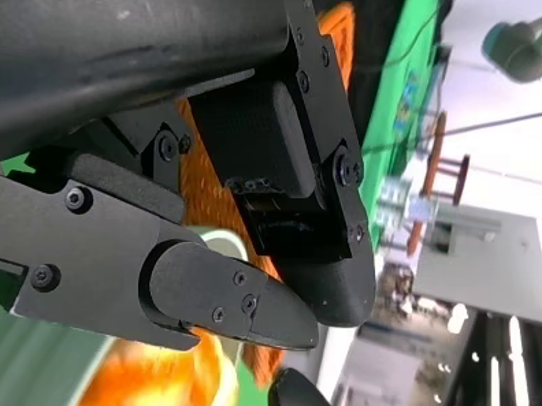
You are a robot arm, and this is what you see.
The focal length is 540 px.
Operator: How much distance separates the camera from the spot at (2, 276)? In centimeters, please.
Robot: 8.4 cm.
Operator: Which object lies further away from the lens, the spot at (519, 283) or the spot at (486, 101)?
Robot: The spot at (486, 101).
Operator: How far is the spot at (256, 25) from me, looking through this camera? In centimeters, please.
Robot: 8.5 cm.
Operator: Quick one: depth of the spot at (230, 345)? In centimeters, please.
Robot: 33.6 cm.
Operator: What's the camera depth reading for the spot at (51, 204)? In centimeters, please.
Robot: 8.4 cm.
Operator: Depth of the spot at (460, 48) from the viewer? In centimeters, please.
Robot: 205.3 cm.
